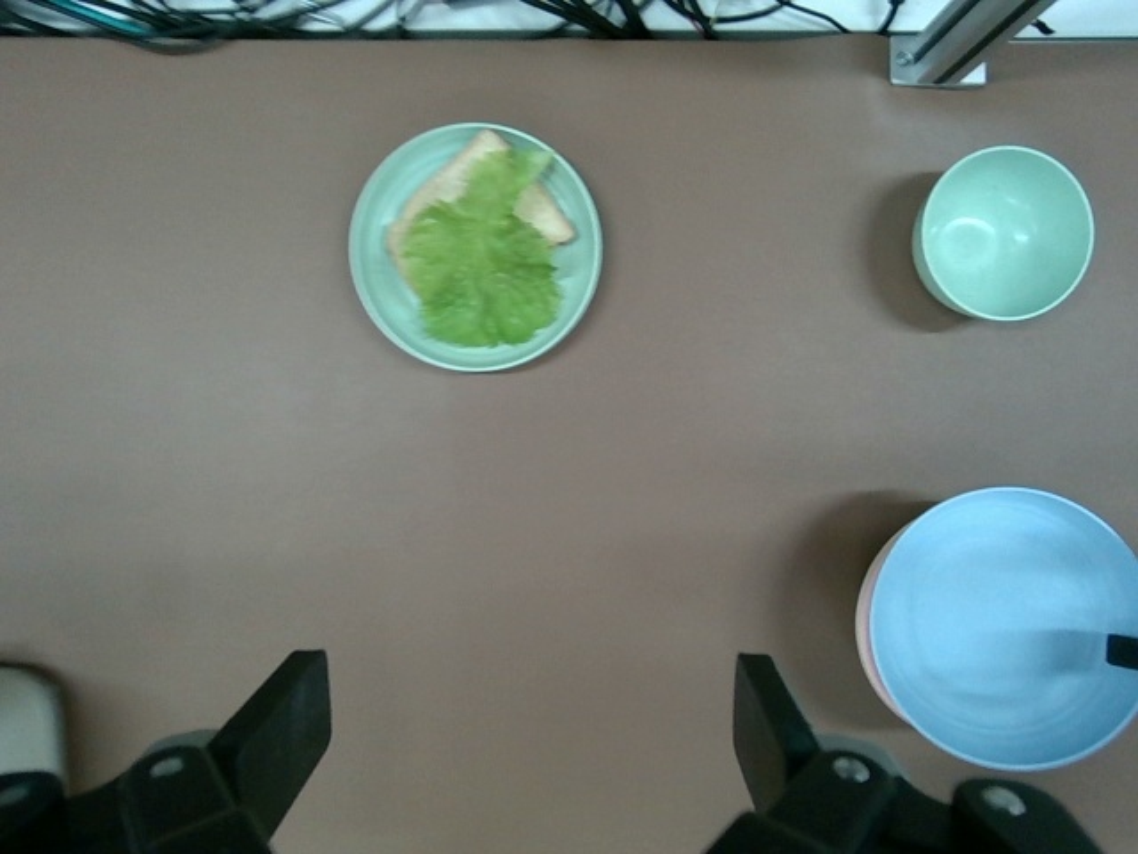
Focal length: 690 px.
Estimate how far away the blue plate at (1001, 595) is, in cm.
53.3
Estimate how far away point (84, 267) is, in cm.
56.7
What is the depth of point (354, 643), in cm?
57.5
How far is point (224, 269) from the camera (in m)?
0.569
